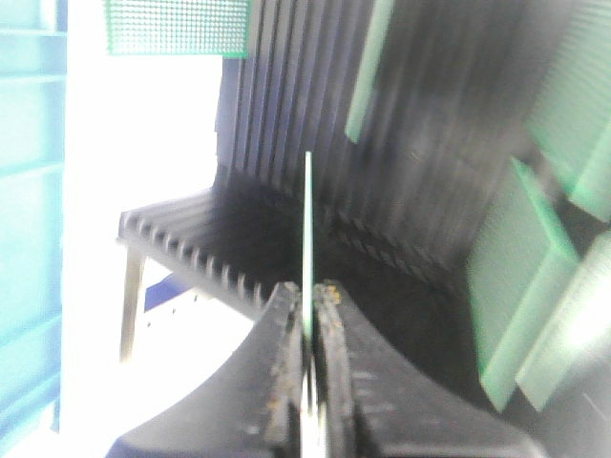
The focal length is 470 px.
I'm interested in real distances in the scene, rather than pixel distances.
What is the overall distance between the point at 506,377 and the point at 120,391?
1.564ft

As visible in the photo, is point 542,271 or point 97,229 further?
point 97,229

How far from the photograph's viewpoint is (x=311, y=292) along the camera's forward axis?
0.12 m

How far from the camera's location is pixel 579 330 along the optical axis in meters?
0.14

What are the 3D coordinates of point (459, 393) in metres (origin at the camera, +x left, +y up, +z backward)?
(-0.056, -0.068, -0.173)

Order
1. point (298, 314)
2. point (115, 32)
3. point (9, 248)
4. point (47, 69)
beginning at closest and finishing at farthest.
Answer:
point (298, 314)
point (115, 32)
point (47, 69)
point (9, 248)

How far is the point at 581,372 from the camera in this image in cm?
14.2

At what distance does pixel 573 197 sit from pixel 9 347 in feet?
1.32

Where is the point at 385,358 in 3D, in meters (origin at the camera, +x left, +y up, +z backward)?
(-0.014, -0.026, -0.081)

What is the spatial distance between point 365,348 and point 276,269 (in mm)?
140

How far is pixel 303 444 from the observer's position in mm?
81

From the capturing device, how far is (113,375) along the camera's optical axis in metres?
0.50

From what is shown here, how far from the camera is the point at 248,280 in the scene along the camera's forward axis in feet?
0.69

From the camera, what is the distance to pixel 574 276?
0.451 feet

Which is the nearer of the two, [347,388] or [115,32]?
[347,388]

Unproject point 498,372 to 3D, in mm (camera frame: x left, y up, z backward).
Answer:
(-65, -55, -159)

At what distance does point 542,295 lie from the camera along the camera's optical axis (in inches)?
5.69

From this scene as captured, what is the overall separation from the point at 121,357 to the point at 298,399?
1.596ft

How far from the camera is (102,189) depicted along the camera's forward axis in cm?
38.8

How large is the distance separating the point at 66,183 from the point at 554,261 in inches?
13.43

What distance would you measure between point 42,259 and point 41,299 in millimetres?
37

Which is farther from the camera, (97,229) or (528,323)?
(97,229)

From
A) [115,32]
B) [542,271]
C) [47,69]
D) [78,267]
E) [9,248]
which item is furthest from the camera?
[78,267]
